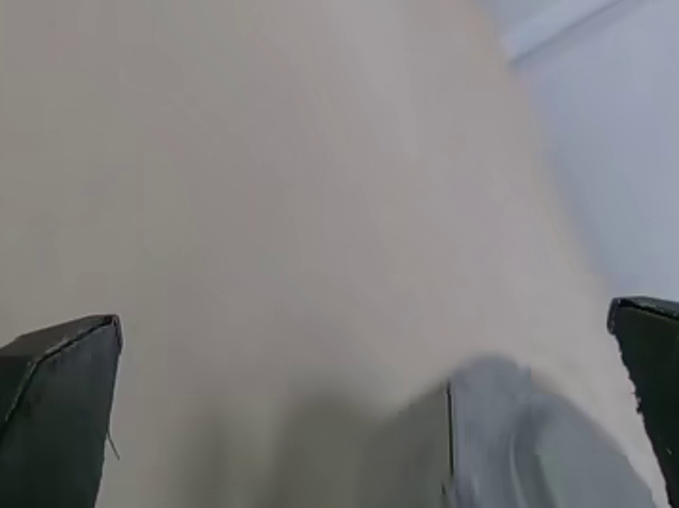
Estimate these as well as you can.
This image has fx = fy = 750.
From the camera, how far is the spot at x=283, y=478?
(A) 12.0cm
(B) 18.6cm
B
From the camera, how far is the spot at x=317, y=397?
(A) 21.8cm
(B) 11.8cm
A
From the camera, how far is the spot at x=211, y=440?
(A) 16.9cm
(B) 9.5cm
A
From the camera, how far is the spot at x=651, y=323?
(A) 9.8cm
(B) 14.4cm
A
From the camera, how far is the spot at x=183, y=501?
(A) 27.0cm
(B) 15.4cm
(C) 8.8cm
B
